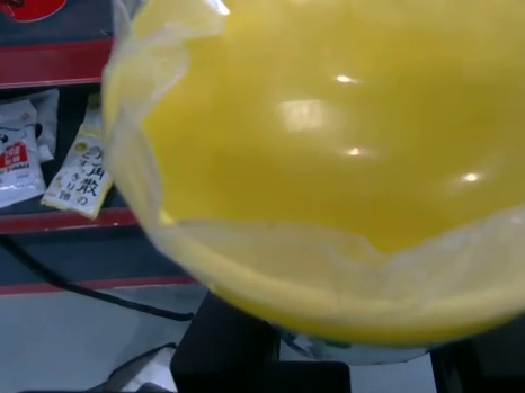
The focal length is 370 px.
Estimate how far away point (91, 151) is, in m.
0.776
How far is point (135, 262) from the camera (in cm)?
112.9
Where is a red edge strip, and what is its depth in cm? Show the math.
Position in the image: (61, 63)
Edge pixels: (32, 45), (35, 86)
Size in pixels = √((35 - 32)² + (86 - 45)²) = 41 px
Actual size ≈ 4.4 cm
Depth = focal length · actual size / size in pixels = 370 · 4.4 / 41 = 39.7 cm
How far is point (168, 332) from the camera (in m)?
1.092
